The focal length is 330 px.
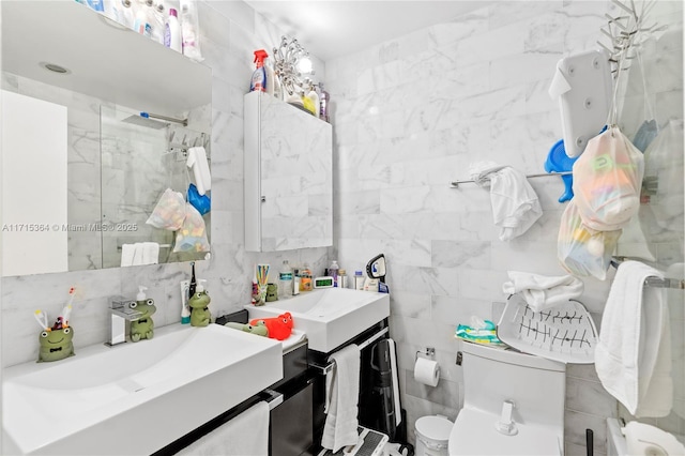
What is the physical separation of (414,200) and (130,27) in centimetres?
155

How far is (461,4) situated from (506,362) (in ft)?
5.99

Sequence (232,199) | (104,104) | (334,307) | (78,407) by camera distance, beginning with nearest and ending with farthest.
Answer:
1. (78,407)
2. (104,104)
3. (232,199)
4. (334,307)

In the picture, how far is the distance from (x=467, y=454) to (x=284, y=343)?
2.68ft

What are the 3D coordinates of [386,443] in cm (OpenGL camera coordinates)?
(25, -121, -183)

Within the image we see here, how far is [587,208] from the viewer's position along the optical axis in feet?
3.41

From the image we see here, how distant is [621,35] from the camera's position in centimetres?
114

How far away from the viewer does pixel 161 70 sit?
4.33ft

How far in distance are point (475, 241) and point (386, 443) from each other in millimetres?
1232

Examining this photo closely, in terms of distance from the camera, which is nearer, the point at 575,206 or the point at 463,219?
the point at 575,206

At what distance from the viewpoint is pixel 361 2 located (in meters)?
1.74

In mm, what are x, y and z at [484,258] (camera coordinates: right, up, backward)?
(757, -163, -1741)

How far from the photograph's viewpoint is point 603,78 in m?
1.14

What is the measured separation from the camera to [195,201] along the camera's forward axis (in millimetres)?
1444

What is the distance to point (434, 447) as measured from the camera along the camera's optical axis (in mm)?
1634

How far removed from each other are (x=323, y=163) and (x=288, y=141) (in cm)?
33

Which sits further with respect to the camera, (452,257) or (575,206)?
(452,257)

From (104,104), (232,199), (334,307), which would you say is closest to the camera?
(104,104)

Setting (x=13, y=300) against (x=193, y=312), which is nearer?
(x=13, y=300)

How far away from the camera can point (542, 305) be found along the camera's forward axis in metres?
1.40

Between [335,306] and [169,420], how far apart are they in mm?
1216

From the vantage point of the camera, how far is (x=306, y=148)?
2000mm

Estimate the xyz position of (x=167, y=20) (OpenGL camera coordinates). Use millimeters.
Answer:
(-716, 847, -1334)
